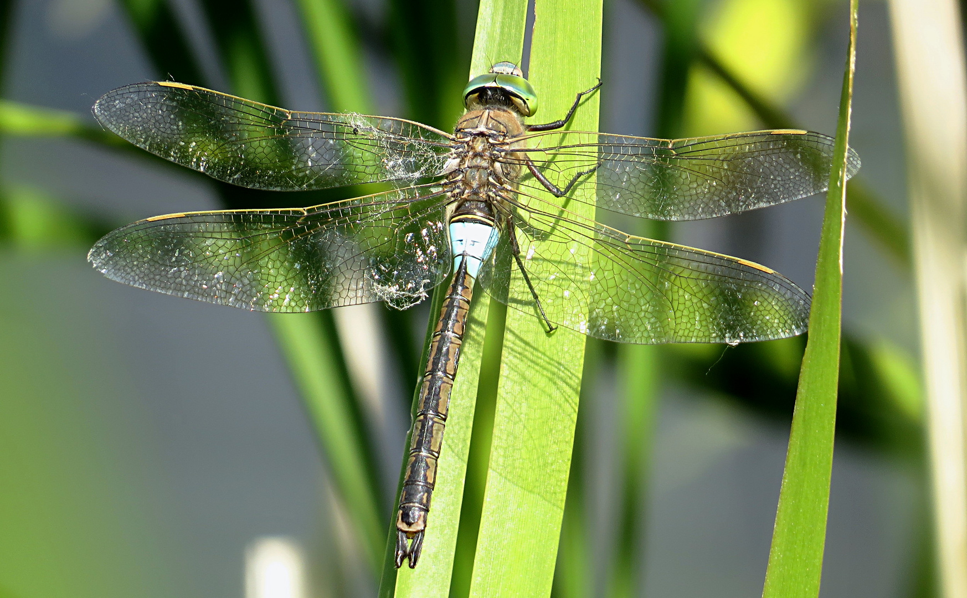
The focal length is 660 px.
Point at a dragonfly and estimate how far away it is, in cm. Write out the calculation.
Position in the image: (459, 224)
Edge pixels: (106, 236), (854, 172)
Span in pixels = √((854 − 106)² + (236 − 172)²) = 751 px
Real span ≈ 9.8 cm
Distance from the camera = focal length × real span / span in pixels = 660 × 9.8 / 751 = 8.6 cm
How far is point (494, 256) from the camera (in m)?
0.09
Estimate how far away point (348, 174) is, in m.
0.09
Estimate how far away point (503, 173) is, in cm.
9.1
